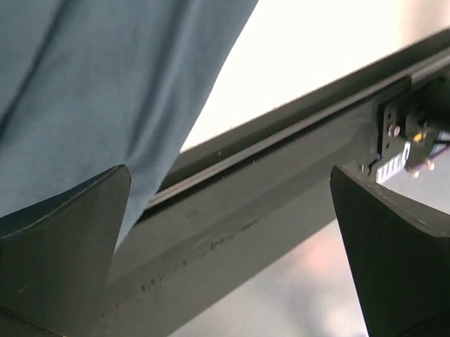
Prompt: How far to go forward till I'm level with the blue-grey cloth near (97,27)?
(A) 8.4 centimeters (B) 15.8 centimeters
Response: (A) 8.4 centimeters

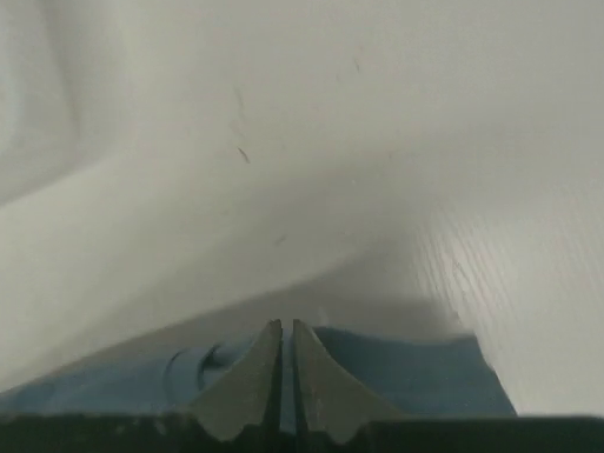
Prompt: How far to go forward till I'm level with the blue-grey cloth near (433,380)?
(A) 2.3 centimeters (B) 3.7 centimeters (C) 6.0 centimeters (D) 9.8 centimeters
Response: (C) 6.0 centimeters

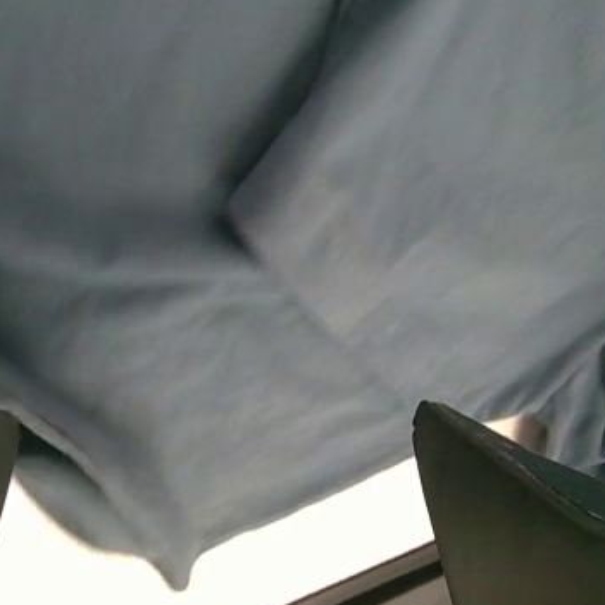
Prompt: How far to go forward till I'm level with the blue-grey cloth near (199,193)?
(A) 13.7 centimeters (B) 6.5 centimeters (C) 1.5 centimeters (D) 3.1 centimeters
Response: (B) 6.5 centimeters

